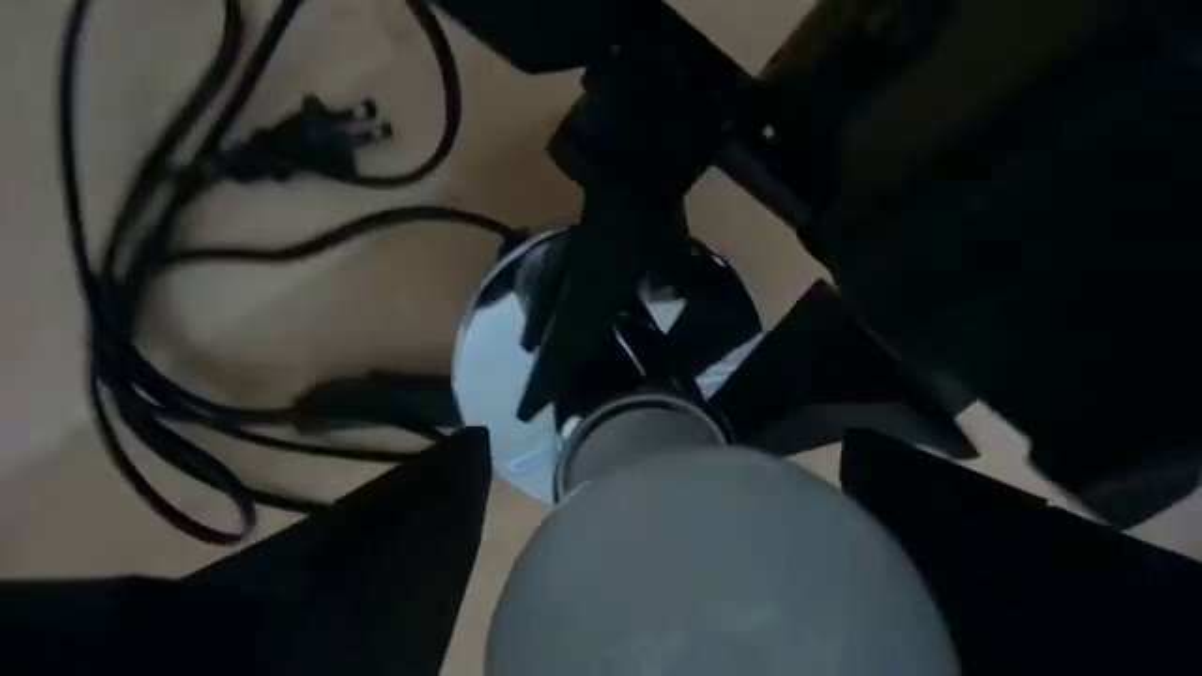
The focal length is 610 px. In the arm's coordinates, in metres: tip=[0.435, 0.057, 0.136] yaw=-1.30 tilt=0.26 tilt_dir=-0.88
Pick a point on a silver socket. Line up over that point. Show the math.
Silver socket: pixel (586, 440)
Going straight down, the gripper lands at: (667, 445)
Offset right in the image ≈ -0.011 m
Offset up in the image ≈ -0.005 m
Image right, in the arm's axes = (cos(yaw), sin(yaw)) = (cos(-1.30), sin(-1.30)) = (0.267, -0.964)
Image up, in the arm's axes = (-sin(yaw), cos(yaw)) = (0.964, 0.267)
Move = offset right · image right + offset up · image up = -0.011 · (0.267, -0.964) + (-0.005) · (0.964, 0.267) = (-0.008, 0.009) m
Target = tip + move = (0.435, 0.057) + (-0.008, 0.009) = (0.427, 0.066) m
Distance to move = √((-0.008)² + 0.009²) = 0.012 m
Already lined up (within 0.02 m)? 0.012 < 0.02, so yes
